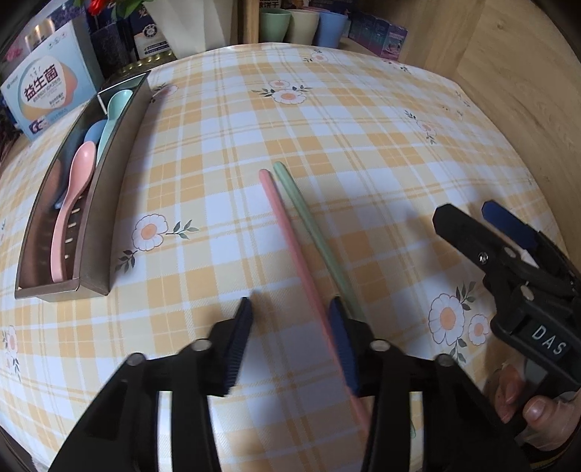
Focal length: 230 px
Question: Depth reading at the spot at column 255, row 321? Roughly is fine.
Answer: 13 centimetres.

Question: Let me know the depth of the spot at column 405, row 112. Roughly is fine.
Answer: 25 centimetres.

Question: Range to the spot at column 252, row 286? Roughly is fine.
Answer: 13 centimetres.

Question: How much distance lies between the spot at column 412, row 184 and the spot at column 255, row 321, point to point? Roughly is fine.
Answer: 17 centimetres.

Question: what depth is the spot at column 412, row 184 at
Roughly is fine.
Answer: 19 centimetres.

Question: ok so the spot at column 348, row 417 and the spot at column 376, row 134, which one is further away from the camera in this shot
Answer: The spot at column 376, row 134.

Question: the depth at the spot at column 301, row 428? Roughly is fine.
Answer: 10 centimetres.

